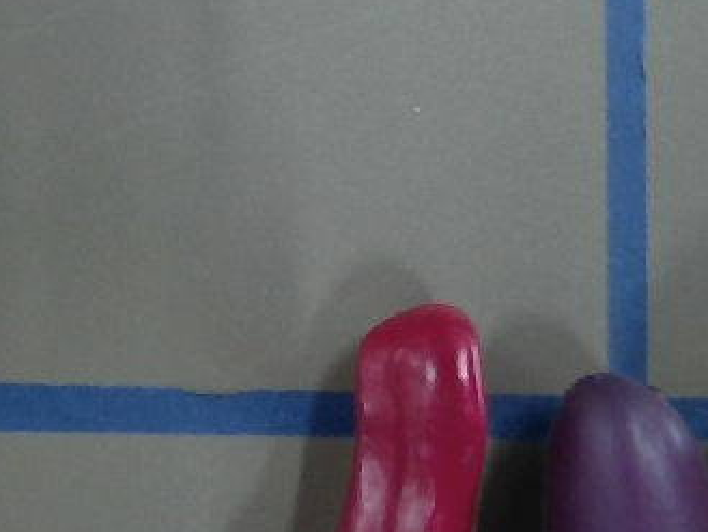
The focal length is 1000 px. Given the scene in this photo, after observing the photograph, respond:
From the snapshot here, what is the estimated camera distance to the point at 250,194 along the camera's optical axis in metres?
0.219

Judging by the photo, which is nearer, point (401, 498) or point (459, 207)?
point (401, 498)

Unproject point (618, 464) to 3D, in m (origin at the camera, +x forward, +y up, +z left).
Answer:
(0.207, -0.039, -0.052)

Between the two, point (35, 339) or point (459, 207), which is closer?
point (35, 339)

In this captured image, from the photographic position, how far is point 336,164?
0.224 metres

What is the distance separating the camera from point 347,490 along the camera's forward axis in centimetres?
21.6

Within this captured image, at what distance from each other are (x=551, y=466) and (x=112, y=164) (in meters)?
0.112

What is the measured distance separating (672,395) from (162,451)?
11.9cm

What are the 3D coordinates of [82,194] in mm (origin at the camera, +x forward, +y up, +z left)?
(211, 15, 58)

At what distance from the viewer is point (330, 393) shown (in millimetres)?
223

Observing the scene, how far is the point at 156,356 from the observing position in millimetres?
214

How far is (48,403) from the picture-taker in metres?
0.209

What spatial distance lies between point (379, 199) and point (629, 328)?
6.6cm

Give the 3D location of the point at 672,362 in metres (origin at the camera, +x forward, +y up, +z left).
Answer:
(0.242, -0.022, -0.074)

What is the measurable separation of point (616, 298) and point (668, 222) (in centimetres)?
2.2

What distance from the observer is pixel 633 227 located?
0.789ft

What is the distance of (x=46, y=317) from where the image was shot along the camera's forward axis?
0.684 ft

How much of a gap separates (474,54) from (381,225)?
45 millimetres

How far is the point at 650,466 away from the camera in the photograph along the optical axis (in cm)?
20.7
